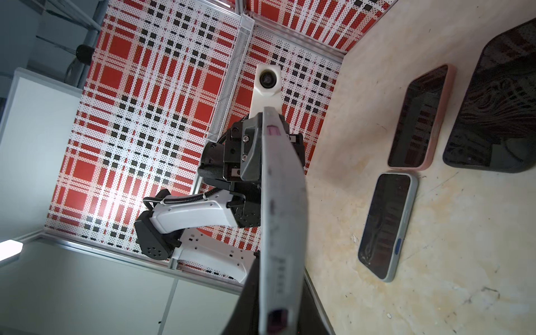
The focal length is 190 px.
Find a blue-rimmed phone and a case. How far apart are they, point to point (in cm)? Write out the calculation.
Blue-rimmed phone: at (386, 226), depth ≈ 28.5 cm
Case: at (282, 218), depth ≈ 5.3 cm
Gap in the image plane ≈ 18.7 cm
Depth gap = 28.5 - 5.3 = 23.2 cm
Total distance = √(gap in the image plane² + depth gap²) = √(18.7² + 23.2²) = 29.8 cm
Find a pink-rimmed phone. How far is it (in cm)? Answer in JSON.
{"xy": [420, 116], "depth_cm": 28.6}
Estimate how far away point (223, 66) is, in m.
0.777
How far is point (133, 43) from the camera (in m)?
0.741
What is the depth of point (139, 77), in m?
0.750
